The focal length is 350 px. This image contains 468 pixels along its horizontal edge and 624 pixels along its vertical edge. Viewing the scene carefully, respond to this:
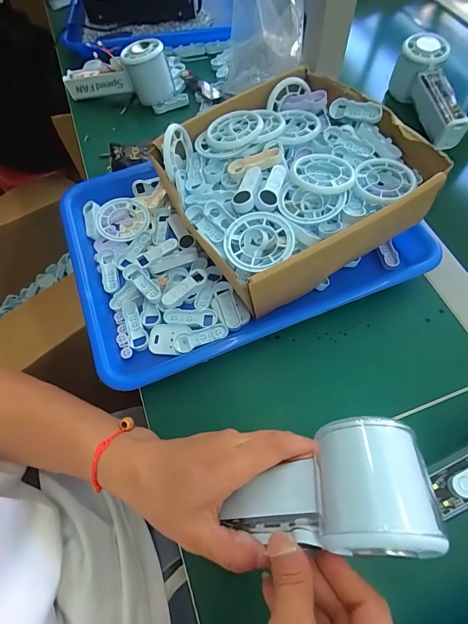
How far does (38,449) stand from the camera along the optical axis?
0.268 metres

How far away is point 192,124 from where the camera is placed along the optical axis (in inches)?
13.54

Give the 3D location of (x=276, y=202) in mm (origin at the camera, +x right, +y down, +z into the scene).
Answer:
(36, -94, 299)

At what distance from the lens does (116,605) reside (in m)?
0.269

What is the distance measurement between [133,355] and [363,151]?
0.943ft

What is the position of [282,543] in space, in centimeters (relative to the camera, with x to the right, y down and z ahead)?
(2.6, 12.7, 18.9)

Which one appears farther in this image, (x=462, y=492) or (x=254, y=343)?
(x=254, y=343)

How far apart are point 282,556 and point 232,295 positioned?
21.1 cm

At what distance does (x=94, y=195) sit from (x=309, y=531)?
1.255 feet

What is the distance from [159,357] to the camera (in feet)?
1.033

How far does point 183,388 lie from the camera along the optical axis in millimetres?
317

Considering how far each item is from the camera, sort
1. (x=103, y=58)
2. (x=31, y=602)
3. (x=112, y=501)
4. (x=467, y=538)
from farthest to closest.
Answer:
(x=103, y=58), (x=112, y=501), (x=467, y=538), (x=31, y=602)

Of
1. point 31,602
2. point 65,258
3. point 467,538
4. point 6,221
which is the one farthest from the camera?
point 65,258

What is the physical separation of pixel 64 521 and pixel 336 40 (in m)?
0.576

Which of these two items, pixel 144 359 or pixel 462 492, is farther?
pixel 144 359

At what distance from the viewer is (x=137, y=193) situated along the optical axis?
1.330ft

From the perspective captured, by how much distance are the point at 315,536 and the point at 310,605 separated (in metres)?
0.029

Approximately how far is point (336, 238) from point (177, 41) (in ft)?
1.556

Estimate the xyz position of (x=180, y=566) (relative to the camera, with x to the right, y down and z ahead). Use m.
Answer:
(-0.048, 0.227, 0.308)

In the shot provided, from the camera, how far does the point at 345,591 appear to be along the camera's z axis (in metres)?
0.174

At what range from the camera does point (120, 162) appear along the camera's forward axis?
1.326 feet

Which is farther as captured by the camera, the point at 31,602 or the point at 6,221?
the point at 6,221

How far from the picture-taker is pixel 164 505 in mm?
220
